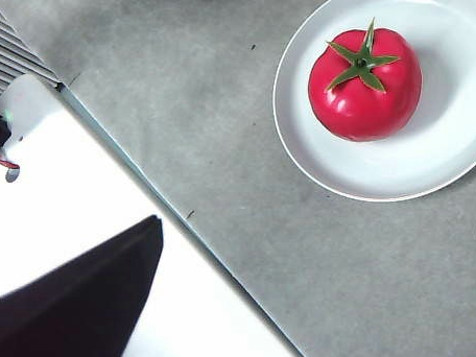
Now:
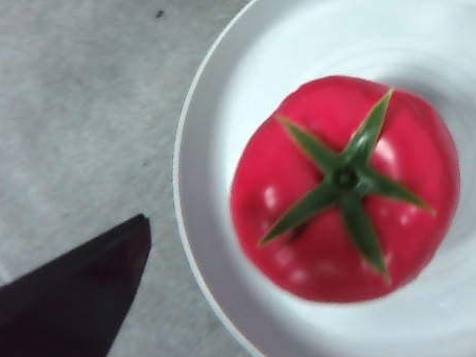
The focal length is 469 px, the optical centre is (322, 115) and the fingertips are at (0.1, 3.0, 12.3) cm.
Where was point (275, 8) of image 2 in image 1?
[319, 23]
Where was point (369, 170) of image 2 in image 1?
[371, 57]
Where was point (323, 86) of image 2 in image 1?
[345, 33]
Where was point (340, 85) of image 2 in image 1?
[354, 30]
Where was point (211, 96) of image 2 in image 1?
[288, 74]
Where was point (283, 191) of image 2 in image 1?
[332, 74]
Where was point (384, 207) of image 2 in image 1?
[381, 69]
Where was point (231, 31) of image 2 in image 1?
[296, 38]
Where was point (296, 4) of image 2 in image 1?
[329, 20]
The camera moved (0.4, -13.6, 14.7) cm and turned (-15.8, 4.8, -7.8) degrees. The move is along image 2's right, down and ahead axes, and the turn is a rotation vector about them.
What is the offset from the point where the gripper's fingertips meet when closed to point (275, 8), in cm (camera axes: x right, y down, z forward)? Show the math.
Same point in image 1: (319, 23)
Lens distortion: small
Corrected for the turn = (319, 23) rotated by (15.8, -4.8, 7.8) degrees = (300, -125)
Parallax in y = -125 − 8 = -133 px
Pixels from centre = -125 − 115 = -240 px
Depth = (focal length × move down − pixels from centre × move ahead) ÷ parallax = (469 × (-13.6) − (-240) × 14.7) ÷ (-133) = (-6378.4 − (-3528)) ÷ (-133) = -2850.4 ÷ (-133) = 21.4 cm
Right of the camera = (x − centre x) × depth ÷ focal length = (275 − 322) × 21.4 ÷ 469 = -2.1 cm
Down from the camera = (y − centre y) × depth ÷ focal length = (8 − 115) × 21.4 ÷ 469 = -4.9 cm
Offset = (right, down, depth) − fingertips = (-2.1, -4.9, 21.4) − (0.1, 3.0, 12.3) = (-2.2, -7.9, 9.1) cm
Would the fingertips close on that exact spot? no
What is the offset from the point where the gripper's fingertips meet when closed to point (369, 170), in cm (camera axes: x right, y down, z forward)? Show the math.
Same point in image 1: (371, 57)
Lens distortion: small
Corrected for the turn = (371, 57) rotated by (15.8, -4.8, 7.8) degrees = (351, -76)
Parallax in y = -76 − 170 = -246 px
Pixels from centre = -76 − 115 = -191 px
Depth = (focal length × move down − pixels from centre × move ahead) ÷ parallax = (469 × (-13.6) − (-191) × 14.7) ÷ (-246) = (-6378.4 − (-2807.7)) ÷ (-246) = -3570.7 ÷ (-246) = 14.5 cm
Right of the camera = (x − centre x) × depth ÷ focal length = (369 − 322) × 14.5 ÷ 469 = 1.5 cm
Down from the camera = (y − centre y) × depth ÷ focal length = (170 − 115) × 14.5 ÷ 469 = 1.7 cm
Offset = (right, down, depth) − fingertips = (1.5, 1.7, 14.5) − (0.1, 3.0, 12.3) = (1.4, -1.3, 2.2) cm
Would the fingertips close on that exact spot? no
